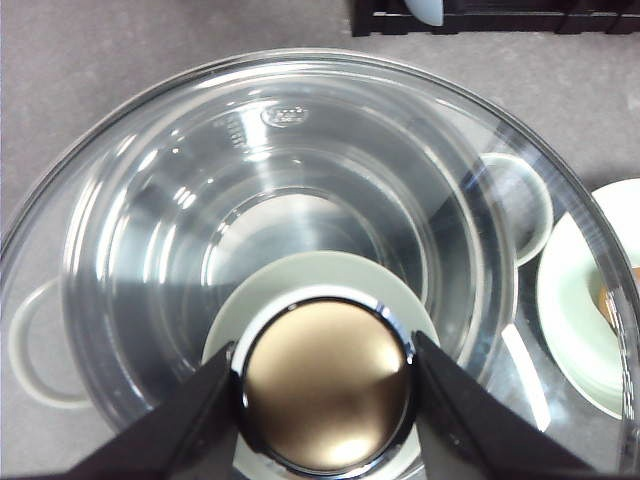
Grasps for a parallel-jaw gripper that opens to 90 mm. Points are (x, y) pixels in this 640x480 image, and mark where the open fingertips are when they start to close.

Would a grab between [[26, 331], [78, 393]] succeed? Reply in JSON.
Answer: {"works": false, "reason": "finger_hits_object"}

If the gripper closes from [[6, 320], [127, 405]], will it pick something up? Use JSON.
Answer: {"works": true}

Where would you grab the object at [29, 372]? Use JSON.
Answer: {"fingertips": [[34, 287], [95, 423]]}

